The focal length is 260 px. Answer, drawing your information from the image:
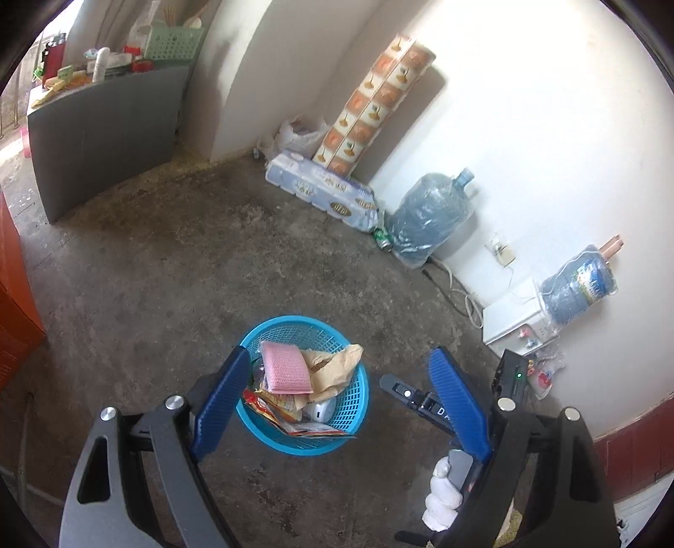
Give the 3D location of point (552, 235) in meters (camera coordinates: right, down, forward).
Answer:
(1.053, -0.238, 0.923)

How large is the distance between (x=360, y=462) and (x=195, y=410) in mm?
662

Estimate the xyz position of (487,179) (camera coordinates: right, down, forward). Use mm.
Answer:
(684, -475, 967)

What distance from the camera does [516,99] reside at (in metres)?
0.687

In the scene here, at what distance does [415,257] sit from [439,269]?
10.19 inches

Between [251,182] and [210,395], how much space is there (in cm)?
100.5

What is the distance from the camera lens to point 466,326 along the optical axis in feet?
3.732

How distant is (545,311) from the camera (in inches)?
35.07

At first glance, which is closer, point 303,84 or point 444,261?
point 303,84

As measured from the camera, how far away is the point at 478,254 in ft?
3.888

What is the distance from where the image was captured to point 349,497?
1.608 ft

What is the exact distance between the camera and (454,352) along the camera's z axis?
98.9 cm

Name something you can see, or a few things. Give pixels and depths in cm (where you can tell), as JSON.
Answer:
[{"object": "grey cabinet", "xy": [105, 139]}, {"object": "pink sponge", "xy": [287, 367], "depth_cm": 39.9}, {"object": "rough concrete floor", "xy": [177, 287], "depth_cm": 58.2}, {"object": "green can", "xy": [383, 240], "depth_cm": 107.5}, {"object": "small white container", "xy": [320, 411], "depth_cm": 43.1}, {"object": "blue mesh basket", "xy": [352, 415]}]

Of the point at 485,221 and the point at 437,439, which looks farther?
the point at 485,221

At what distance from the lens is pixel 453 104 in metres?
0.844

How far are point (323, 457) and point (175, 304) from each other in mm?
525

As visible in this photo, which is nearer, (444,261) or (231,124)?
(231,124)

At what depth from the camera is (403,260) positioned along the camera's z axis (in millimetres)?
1127
